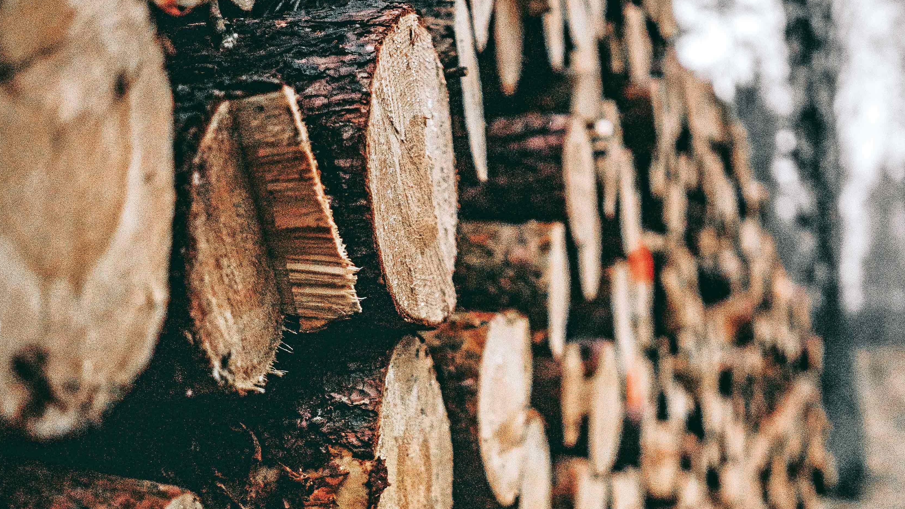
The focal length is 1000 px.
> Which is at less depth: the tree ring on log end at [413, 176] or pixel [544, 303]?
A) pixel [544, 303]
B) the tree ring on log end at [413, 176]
B
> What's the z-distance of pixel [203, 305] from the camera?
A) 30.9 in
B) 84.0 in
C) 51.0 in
A
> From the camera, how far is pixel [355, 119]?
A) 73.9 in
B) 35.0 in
B
